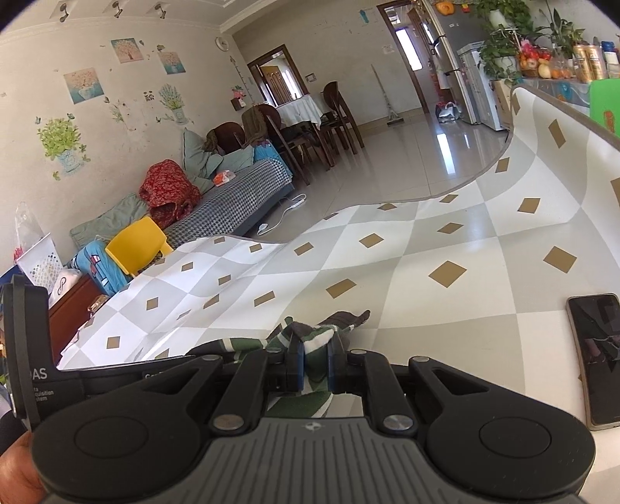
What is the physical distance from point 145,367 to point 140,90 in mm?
2685

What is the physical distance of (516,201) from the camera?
0.46m

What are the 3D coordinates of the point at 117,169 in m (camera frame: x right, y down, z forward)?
(-1.380, -0.708, 1.619)

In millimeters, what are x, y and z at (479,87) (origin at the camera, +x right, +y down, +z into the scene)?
(1361, -1480, 1708)

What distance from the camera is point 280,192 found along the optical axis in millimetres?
2221

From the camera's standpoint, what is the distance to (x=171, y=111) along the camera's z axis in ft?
6.95

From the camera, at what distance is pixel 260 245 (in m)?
1.05

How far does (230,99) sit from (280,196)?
5.873ft

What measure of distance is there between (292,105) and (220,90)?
1083 millimetres

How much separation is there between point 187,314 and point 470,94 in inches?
112.42

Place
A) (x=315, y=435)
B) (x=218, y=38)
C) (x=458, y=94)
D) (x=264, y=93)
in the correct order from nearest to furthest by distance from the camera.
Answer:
(x=315, y=435) < (x=458, y=94) < (x=218, y=38) < (x=264, y=93)

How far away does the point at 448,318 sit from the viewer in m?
0.31

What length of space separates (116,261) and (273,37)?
4.65 m

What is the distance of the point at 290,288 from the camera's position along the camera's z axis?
570 mm

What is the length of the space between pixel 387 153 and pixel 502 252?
2415 millimetres

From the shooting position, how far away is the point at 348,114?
9.296ft

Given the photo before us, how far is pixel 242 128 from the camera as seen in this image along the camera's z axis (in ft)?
7.78

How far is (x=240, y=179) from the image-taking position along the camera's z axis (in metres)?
1.86

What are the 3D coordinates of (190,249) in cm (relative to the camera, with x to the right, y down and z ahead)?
(-48.1, -7.6, 108.0)

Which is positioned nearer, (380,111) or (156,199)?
(156,199)

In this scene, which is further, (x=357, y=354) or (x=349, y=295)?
(x=349, y=295)

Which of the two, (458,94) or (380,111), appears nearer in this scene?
(458,94)

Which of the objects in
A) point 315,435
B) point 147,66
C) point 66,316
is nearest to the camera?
point 315,435
